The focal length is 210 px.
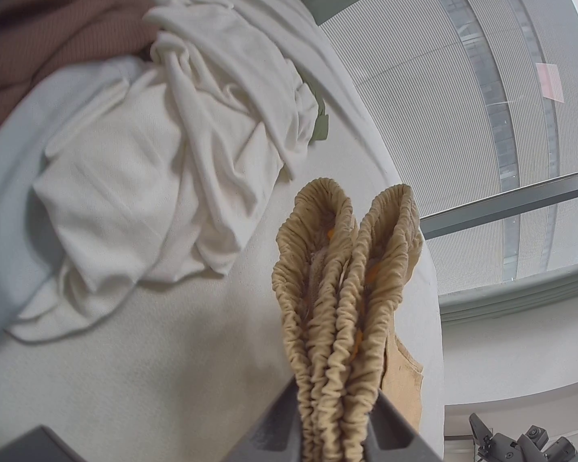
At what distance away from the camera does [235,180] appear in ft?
0.38

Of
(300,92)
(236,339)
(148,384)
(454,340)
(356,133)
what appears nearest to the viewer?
(148,384)

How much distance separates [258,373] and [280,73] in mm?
228

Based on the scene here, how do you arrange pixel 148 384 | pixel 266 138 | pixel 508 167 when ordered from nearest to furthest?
pixel 148 384 < pixel 266 138 < pixel 508 167

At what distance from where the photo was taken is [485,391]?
885 millimetres

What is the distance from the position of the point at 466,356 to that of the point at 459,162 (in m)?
1.60

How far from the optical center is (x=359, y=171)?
0.40m

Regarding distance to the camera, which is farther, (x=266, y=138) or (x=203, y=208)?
(x=266, y=138)

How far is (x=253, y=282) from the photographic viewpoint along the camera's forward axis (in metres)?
0.14

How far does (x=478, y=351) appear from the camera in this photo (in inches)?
44.64

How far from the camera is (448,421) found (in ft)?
3.70

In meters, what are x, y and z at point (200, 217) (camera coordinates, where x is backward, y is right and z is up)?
(-0.108, -0.046, 0.008)

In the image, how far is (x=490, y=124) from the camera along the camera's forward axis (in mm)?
753

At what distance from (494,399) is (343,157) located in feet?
6.92

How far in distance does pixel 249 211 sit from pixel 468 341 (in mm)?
2164

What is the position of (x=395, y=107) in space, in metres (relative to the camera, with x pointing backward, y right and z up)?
(-0.935, 0.524, 0.666)

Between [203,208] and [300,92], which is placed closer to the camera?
[203,208]

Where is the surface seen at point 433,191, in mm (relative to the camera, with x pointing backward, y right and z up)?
(-1115, 886, 279)

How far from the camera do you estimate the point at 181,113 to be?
0.09m

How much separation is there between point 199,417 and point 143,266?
85 mm

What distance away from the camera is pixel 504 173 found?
0.85m

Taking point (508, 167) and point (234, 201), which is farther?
point (508, 167)

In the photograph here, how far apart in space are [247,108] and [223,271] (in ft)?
0.34
